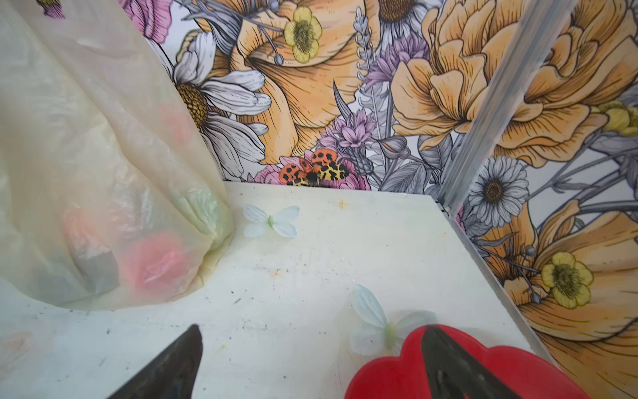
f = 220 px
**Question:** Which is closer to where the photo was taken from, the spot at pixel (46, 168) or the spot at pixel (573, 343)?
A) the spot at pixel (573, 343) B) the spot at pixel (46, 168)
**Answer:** B) the spot at pixel (46, 168)

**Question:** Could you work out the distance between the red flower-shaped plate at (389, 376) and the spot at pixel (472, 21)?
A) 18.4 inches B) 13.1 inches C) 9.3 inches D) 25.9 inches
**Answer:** A) 18.4 inches

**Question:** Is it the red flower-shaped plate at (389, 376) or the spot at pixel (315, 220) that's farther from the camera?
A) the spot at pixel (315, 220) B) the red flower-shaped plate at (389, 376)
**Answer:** A) the spot at pixel (315, 220)

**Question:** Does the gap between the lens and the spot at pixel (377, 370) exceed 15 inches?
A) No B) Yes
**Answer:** A) No

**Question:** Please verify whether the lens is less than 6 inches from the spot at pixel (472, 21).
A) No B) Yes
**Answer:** A) No

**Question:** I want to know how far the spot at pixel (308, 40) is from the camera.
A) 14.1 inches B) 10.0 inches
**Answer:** A) 14.1 inches

